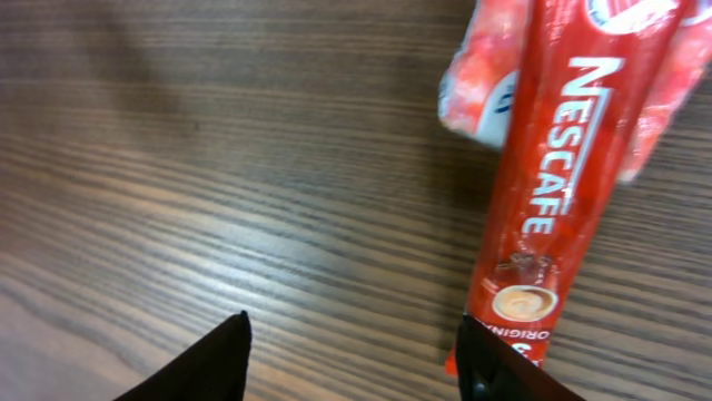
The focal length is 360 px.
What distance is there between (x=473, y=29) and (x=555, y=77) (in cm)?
2.8

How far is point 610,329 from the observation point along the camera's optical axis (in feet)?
0.415

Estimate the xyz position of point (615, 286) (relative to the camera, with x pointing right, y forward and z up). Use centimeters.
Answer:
(9.0, 12.3, -3.0)

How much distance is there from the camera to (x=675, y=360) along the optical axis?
0.122 metres

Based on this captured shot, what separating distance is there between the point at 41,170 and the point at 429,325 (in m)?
0.225

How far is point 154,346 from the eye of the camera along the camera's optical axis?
0.207m

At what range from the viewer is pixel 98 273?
207 mm

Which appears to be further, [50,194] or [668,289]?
[50,194]

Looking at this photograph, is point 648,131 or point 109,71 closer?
point 648,131

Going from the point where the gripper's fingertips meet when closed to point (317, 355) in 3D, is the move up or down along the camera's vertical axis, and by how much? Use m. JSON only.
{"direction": "down", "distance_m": 0.039}

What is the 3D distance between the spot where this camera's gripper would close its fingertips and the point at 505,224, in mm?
53

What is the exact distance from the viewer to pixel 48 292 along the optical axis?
227 mm

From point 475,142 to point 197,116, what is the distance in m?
0.118

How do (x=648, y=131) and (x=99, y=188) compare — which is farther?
(x=99, y=188)

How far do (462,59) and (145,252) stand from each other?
0.592 ft

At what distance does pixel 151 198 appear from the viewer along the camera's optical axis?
0.180m

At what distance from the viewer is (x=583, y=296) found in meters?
0.127

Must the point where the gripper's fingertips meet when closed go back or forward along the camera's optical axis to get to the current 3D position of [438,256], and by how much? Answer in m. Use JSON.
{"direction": "forward", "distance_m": 0.046}

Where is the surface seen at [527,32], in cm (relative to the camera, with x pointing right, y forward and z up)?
(4.1, 8.4, 3.9)

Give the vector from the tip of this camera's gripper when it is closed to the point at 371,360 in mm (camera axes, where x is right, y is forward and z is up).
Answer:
(9, 67, -37)

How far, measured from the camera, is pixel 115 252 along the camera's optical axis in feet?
0.650

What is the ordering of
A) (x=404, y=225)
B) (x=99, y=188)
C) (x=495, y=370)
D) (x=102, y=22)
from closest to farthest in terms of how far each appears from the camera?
(x=495, y=370), (x=404, y=225), (x=102, y=22), (x=99, y=188)

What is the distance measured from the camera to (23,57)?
185mm

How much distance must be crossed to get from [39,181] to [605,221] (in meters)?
0.277

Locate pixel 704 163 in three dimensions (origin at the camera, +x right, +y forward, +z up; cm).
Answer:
(10.6, 10.7, 1.1)

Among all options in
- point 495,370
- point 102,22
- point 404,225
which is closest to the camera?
point 495,370

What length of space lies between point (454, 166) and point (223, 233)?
0.110m
